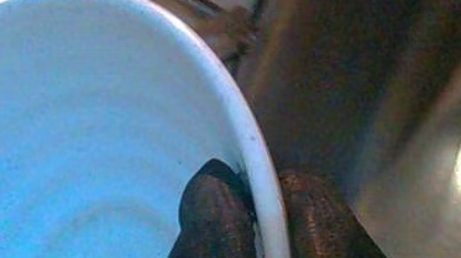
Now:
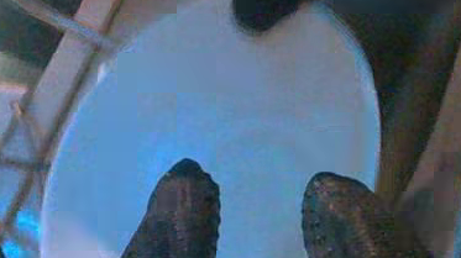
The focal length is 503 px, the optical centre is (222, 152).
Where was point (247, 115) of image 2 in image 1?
moved
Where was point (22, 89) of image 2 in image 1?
hidden
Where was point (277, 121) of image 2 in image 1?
moved
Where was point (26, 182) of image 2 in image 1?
hidden
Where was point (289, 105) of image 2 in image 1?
moved
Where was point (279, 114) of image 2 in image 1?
moved
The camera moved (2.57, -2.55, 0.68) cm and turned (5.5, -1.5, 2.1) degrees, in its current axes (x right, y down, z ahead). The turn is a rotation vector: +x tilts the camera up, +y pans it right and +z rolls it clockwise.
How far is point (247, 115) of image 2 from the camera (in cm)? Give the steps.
Same point in image 1: it moved, so can't triangulate
Estimated depth ≈ 23.5 cm
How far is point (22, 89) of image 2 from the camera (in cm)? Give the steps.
Same point in image 1: hidden, so can't triangulate
Estimated depth ≈ 56.6 cm
